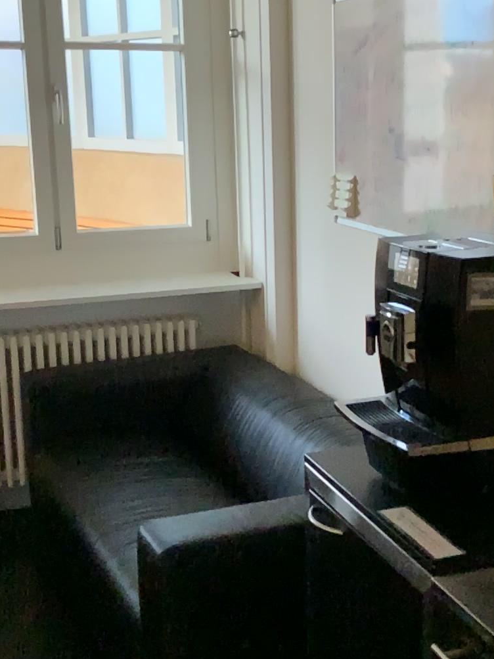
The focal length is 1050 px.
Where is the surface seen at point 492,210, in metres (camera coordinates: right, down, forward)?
(0.57, -0.27, 2.38)

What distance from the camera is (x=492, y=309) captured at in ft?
5.80

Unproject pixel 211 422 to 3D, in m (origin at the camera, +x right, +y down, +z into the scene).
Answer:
(-0.12, 0.33, 3.75)

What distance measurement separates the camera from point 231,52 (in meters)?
4.09

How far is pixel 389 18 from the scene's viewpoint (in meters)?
2.85

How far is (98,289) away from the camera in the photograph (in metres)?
4.07

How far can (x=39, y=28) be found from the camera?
4.03 m

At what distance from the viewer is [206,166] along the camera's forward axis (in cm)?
436

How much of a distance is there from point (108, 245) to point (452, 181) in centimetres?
206

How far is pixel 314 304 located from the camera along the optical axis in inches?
141

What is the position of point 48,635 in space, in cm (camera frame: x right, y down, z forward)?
(-60, 93, 329)

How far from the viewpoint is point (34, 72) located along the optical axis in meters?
4.08

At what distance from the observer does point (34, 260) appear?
418cm
